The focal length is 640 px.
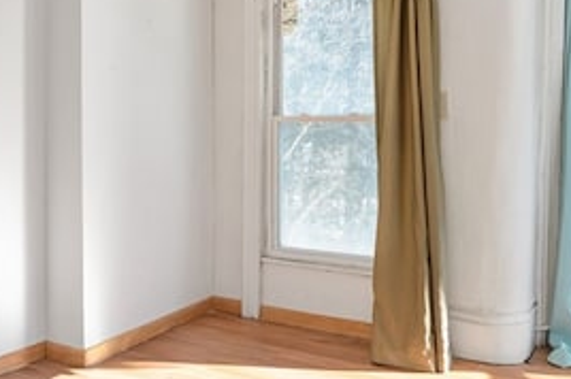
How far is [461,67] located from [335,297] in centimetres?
157

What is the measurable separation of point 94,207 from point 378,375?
67.3 inches

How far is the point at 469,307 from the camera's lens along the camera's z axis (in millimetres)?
3492

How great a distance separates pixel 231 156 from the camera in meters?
4.26

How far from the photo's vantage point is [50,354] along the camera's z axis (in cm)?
352

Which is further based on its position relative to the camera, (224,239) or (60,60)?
(224,239)

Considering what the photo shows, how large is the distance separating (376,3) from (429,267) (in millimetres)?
1469

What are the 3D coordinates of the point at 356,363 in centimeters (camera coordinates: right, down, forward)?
(38, 91, 352)

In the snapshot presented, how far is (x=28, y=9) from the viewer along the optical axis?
3274 millimetres

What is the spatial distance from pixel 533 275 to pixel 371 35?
1.64m

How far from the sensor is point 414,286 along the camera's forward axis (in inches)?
136

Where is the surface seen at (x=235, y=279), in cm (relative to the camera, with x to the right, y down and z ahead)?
(-34, 58, 431)

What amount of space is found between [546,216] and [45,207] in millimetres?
2765

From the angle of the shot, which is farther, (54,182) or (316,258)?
(316,258)

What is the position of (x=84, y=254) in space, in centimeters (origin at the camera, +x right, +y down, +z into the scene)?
(-106, 33, 337)

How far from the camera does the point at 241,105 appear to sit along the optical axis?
13.7 ft

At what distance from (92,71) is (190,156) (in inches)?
38.7

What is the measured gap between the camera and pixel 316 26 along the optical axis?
3.98m

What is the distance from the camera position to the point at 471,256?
347 cm

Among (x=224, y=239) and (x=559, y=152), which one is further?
(x=224, y=239)

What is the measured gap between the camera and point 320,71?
3987 mm
